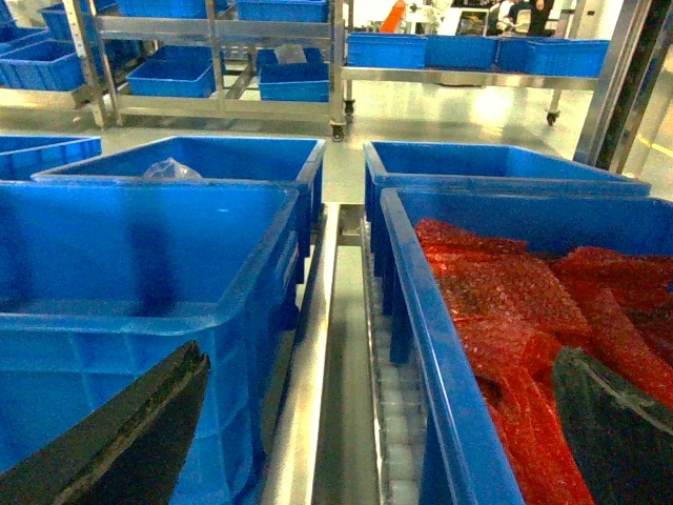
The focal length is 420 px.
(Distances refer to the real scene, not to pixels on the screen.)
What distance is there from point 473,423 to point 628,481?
0.086m

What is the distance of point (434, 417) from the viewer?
17.6 centimetres

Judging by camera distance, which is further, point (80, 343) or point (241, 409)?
point (241, 409)

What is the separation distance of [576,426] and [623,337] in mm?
330

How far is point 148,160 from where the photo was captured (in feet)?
2.626

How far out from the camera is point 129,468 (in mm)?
70

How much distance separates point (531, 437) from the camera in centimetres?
25.6

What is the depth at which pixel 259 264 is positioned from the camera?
295 mm

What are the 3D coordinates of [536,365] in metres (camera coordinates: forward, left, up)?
(0.318, -0.144, -0.080)

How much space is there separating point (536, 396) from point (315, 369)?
203mm

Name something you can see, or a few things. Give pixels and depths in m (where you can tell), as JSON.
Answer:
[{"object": "red-filled crate", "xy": [526, 315], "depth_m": 0.378}, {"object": "narrow roller track", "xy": [398, 433]}]

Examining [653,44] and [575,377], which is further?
[653,44]

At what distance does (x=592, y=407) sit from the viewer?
0.279ft

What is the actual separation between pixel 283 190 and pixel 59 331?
1.066 ft

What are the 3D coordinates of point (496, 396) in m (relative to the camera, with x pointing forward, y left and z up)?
(0.303, -0.109, -0.098)

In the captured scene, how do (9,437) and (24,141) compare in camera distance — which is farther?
(24,141)

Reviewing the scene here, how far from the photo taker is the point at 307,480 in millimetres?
304

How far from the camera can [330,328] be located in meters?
0.486
